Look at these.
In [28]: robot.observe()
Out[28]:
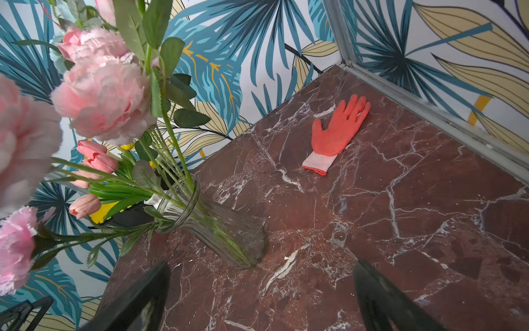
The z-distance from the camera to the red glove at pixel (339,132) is 46.4 cm.
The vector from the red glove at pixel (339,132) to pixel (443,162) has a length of 20.1 cm.
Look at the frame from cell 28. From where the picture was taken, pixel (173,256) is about 58.3 cm away.
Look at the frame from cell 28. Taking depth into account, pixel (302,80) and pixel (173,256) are 73.1 cm apart.
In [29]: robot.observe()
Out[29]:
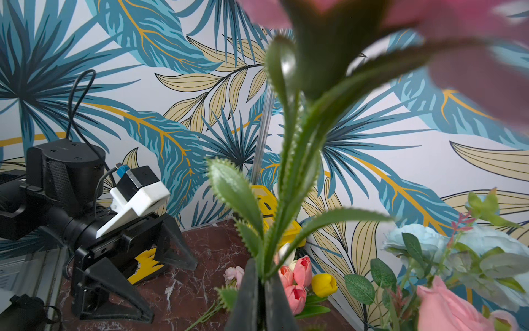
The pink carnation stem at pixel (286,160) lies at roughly 8.5 cm from the camera.
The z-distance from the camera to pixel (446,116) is 43.9 cm.
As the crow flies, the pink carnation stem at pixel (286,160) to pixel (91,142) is 71.2 cm.
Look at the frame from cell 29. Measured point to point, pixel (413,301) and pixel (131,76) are 76.3 cm apart.
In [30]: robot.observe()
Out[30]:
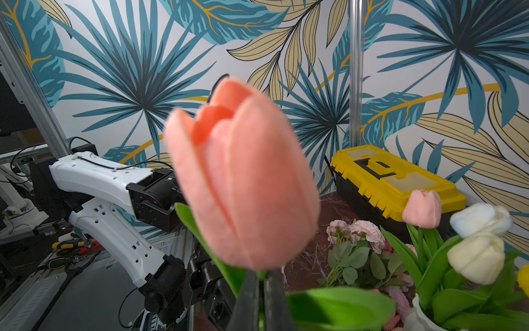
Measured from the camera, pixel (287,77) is 67.1 cm away.
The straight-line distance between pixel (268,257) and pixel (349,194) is 68.3 cm.
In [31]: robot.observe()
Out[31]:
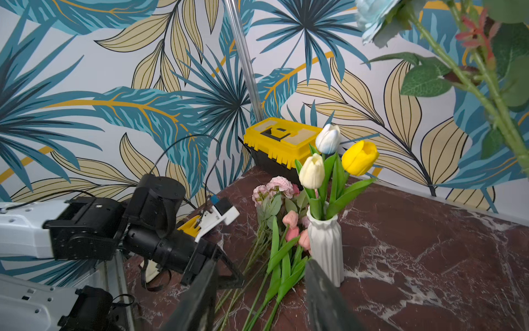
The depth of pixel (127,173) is 62.2 cm.
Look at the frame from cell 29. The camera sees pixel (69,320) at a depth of 46.1 cm.
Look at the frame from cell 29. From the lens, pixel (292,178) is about 7.9 cm away.
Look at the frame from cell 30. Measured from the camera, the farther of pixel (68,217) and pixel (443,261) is pixel (68,217).
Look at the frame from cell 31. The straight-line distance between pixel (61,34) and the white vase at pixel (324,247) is 76.8 cm.
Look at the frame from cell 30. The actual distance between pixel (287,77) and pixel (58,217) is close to 69.4 cm.
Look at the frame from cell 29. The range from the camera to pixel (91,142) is 56.3 cm.
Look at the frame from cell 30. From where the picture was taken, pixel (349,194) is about 67.5 cm away.
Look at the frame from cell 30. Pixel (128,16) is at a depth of 50.2 cm.
